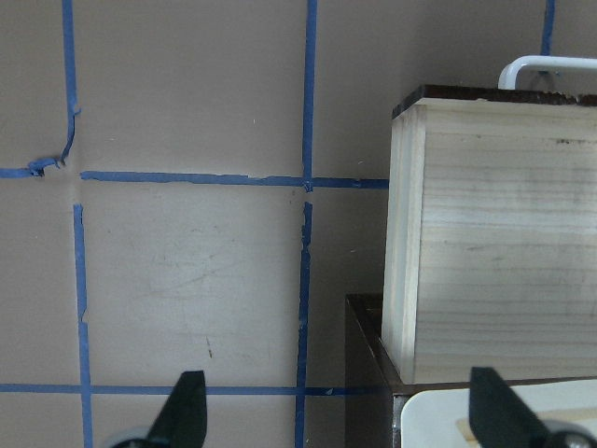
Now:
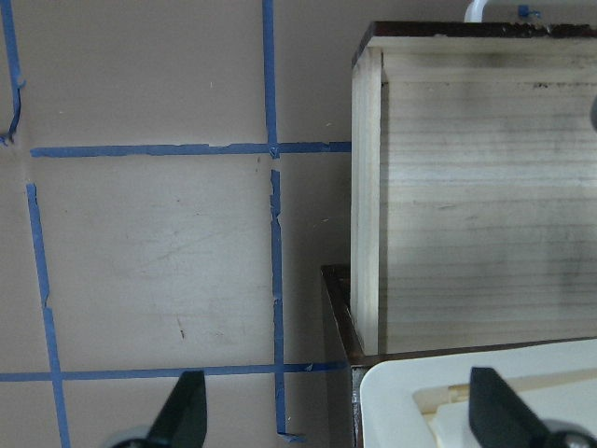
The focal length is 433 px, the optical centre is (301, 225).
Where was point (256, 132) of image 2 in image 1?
[293, 166]
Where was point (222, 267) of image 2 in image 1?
[252, 291]
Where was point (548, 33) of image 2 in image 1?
[577, 102]
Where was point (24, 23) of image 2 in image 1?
[85, 57]
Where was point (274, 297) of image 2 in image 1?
[300, 322]
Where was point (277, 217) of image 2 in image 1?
[307, 247]
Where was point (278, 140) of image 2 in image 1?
[312, 175]
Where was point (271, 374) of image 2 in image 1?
[293, 397]
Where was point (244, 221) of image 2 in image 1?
[276, 249]
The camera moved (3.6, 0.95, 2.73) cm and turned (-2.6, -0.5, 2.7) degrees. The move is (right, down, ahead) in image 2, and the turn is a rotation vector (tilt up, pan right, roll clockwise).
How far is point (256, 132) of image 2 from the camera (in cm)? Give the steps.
Same point in image 1: (293, 166)
Lens distortion: small
Without the rotation = (293, 166) rotated by (2.6, 0.5, -2.7) degrees = (293, 146)
Disparity in x = 293 - 256 = 37 px
Pixels from centre = 293 - 301 = -8 px
Depth = (focal length * move right - pixels from centre * move ahead) / disparity = (433 * 3.6 - (-8) * 2.73) / 37 = (1558.8 - (-21.84)) / 37 = 1580.64 / 37 = 42.7 cm
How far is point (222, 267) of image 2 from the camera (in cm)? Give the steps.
Same point in image 1: (252, 291)
Lens distortion: small
Without the rotation = (252, 291) rotated by (2.6, 0.5, -2.7) degrees = (259, 273)
Disparity in x = 259 - 222 = 37 px
Pixels from centre = 259 - 301 = -42 px
Depth = (focal length * move right - pixels from centre * move ahead) / disparity = (433 * 3.6 - (-42) * 2.73) / 37 = (1558.8 - (-114.66)) / 37 = 1673.46 / 37 = 45.2 cm
